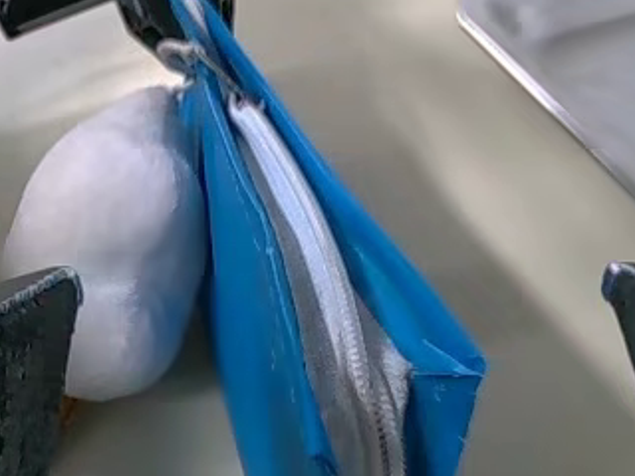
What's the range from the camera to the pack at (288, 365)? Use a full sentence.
The z-distance from the camera to the pack at (288, 365) is 11.6 cm.
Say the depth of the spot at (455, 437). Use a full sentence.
The range from the camera to the spot at (455, 437) is 9.9 cm.
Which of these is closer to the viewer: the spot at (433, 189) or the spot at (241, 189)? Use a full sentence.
The nearer to the camera, of the spot at (433, 189) and the spot at (241, 189), is the spot at (241, 189).
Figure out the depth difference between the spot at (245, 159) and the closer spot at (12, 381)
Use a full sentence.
With the spot at (12, 381) set to zero depth, the spot at (245, 159) sits at 7.0 cm.
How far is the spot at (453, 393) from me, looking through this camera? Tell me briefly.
The depth at the spot at (453, 393) is 9.6 cm.
